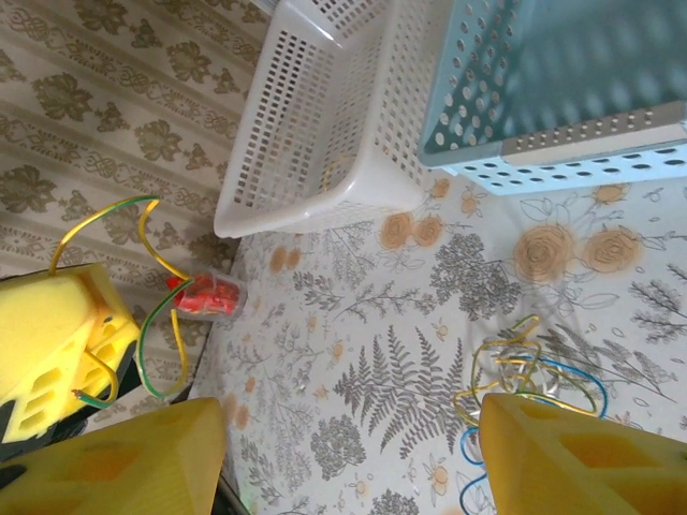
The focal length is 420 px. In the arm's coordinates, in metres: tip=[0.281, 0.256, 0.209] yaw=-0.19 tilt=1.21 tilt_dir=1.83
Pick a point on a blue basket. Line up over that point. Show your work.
Blue basket: pixel (559, 93)
Spot straight below the gripper: (654, 464)
Error right in the picture ≈ 0.030 m (as if seen from straight overhead; perspective puts the point's pixel left of the landing spot)
Error up in the picture ≈ 0.238 m
Picture right, in the arm's axes = (cos(yaw), sin(yaw)) = (cos(-0.19), sin(-0.19)) = (0.982, -0.189)
Picture up, in the arm's axes = (-sin(yaw), cos(yaw)) = (0.189, 0.982)
Move = error right · picture right + error up · picture up = 0.030 · (0.982, -0.189) + 0.238 · (0.189, 0.982) = (0.074, 0.228) m
Goal = tip + move = (0.281, 0.256) + (0.074, 0.228) = (0.355, 0.484) m
Length of the move = √(0.074² + 0.228²) = 0.240 m
Lined up already (within 0.02 m)? 0.240 ≥ 0.02, so no
